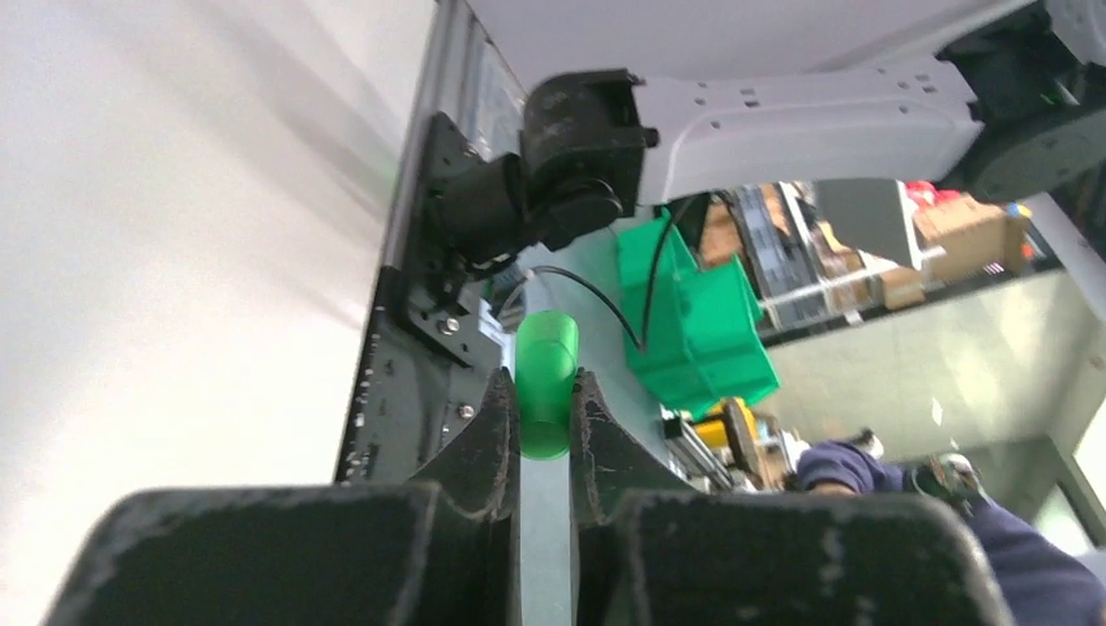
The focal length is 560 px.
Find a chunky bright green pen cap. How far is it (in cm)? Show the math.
Pixel: (547, 342)
Endpoints: (517, 385), (571, 385)
Apparent size = 571 − 517 = 54 px
True size ≈ 1.3 cm
Distance from the camera = focal length × true size ÷ apparent size = 560 × 1.3 ÷ 54 = 13.5 cm
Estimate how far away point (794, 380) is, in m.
4.019
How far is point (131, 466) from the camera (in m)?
0.179
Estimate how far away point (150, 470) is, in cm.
18.4
